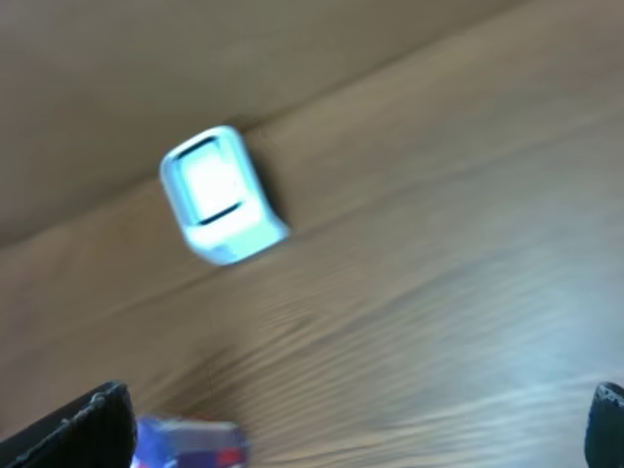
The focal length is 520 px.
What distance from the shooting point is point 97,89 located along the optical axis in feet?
1.859

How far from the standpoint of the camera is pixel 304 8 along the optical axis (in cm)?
50.8

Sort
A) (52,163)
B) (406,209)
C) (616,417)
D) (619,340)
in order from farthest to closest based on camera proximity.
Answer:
1. (52,163)
2. (406,209)
3. (619,340)
4. (616,417)

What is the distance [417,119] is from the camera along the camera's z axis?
551 mm

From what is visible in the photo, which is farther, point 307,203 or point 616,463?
point 307,203

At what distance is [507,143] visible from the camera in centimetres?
49.5

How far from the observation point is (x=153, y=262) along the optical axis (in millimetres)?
666

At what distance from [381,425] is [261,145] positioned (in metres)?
0.352

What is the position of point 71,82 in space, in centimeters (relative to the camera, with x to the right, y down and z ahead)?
(-24.7, -15.7, 55.5)

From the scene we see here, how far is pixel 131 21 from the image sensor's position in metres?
0.496

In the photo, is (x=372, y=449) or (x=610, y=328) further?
(x=372, y=449)

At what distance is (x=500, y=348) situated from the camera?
442mm

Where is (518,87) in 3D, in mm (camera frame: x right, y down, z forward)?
(209, -148, 507)

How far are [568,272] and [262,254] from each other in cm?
31.7

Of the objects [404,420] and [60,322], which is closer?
[404,420]

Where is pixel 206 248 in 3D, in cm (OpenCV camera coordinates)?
(-10.9, 1.5, 56.4)

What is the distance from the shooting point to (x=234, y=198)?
54.7 centimetres

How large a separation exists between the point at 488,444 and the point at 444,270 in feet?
0.507

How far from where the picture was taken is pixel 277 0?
497 mm

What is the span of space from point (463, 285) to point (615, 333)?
0.131 m

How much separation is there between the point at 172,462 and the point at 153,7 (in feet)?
1.299

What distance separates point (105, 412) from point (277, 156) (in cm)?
54.9

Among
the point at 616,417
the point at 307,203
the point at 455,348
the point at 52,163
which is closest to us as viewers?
the point at 616,417
